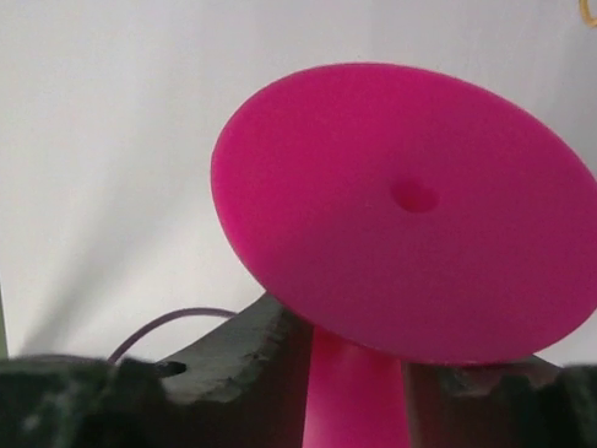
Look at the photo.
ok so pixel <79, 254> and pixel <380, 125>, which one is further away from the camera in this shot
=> pixel <79, 254>
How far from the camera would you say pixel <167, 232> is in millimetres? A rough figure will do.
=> roughly 755 millimetres
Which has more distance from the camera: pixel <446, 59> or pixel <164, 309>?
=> pixel <164, 309>
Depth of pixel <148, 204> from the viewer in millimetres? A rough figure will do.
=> roughly 743 millimetres
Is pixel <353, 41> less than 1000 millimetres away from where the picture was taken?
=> yes
